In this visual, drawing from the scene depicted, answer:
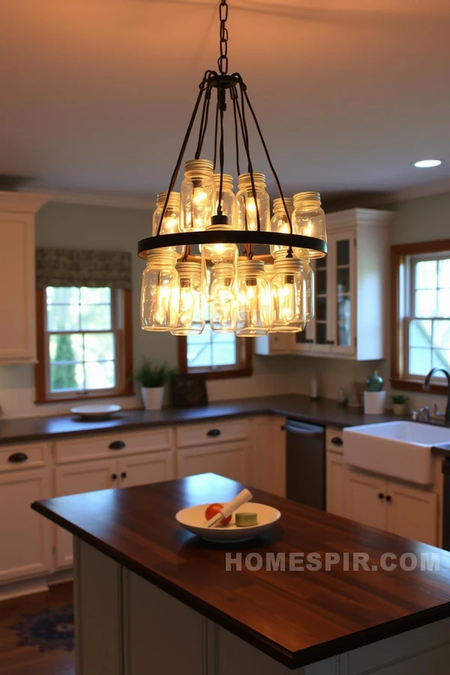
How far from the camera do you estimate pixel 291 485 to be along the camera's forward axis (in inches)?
190

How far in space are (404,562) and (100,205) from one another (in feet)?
11.7

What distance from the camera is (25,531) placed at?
3986 millimetres

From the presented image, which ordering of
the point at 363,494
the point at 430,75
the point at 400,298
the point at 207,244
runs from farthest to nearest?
1. the point at 400,298
2. the point at 363,494
3. the point at 430,75
4. the point at 207,244

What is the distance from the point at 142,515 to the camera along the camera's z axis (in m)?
2.55

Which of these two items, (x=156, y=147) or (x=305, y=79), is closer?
(x=305, y=79)

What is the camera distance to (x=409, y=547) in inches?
86.6

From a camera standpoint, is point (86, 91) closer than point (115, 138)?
Yes

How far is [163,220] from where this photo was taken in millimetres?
2039

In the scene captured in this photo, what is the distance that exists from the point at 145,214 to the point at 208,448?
1.84 metres

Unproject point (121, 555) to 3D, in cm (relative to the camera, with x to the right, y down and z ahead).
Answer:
(-33, 70, 212)

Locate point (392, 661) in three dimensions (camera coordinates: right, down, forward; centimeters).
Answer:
(45, 87, 177)

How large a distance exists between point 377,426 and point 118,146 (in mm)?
2353

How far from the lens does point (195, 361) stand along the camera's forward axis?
5355mm

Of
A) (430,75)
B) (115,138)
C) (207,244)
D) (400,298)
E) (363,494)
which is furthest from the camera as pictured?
(400,298)

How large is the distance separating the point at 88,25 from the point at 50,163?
1.82 metres

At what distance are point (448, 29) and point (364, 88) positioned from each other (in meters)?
0.52

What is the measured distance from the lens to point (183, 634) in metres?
2.07

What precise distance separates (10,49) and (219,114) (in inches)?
35.4

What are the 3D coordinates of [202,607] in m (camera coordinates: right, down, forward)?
(-0.06, 0.72, 1.77)

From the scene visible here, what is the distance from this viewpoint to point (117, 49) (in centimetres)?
222

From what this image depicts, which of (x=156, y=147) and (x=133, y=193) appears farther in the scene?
(x=133, y=193)

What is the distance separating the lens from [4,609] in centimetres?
383
